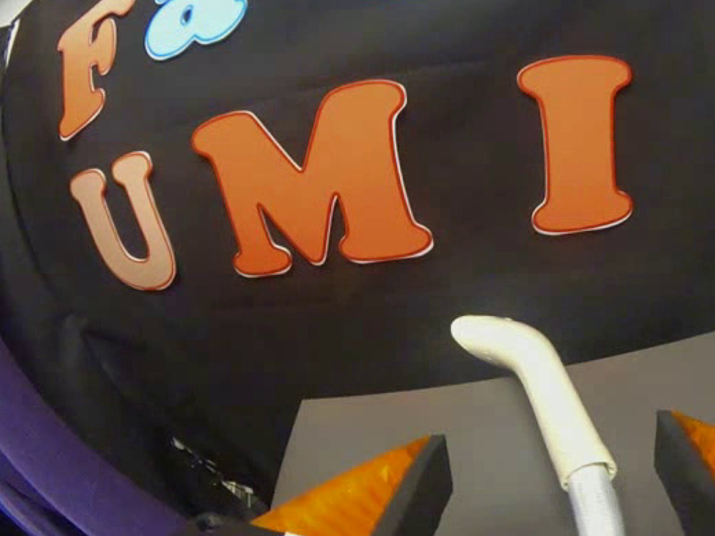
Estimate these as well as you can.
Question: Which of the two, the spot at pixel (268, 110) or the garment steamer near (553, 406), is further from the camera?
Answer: The spot at pixel (268, 110)

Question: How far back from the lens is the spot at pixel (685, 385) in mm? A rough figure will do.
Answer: 285 mm

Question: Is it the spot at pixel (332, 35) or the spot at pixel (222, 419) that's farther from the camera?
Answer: The spot at pixel (222, 419)

